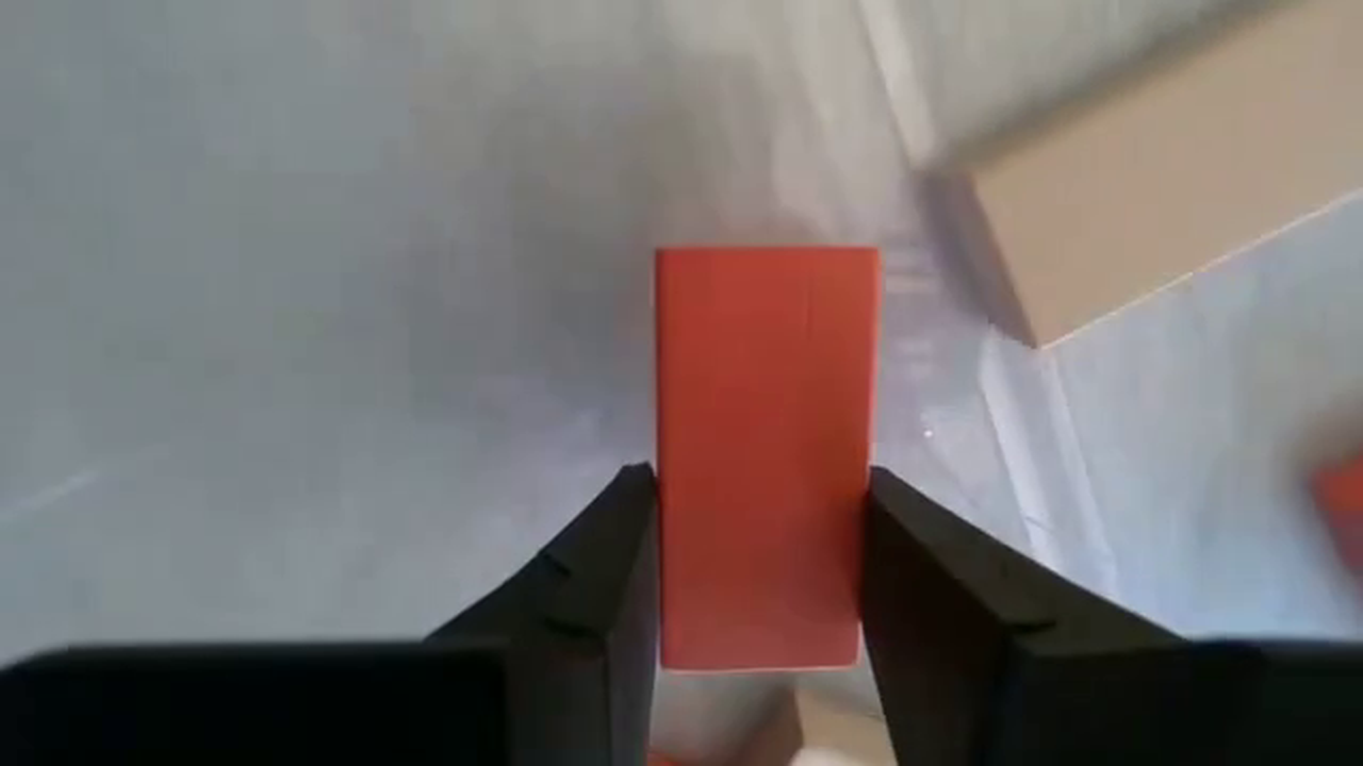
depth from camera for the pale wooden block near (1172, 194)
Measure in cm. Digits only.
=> 11.4
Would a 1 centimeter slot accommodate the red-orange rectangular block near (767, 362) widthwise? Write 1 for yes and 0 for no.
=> 0
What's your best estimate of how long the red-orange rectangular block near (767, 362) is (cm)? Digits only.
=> 5.6
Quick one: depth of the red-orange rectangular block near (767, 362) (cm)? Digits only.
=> 8.6
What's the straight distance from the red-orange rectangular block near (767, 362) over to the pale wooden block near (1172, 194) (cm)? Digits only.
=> 8.1
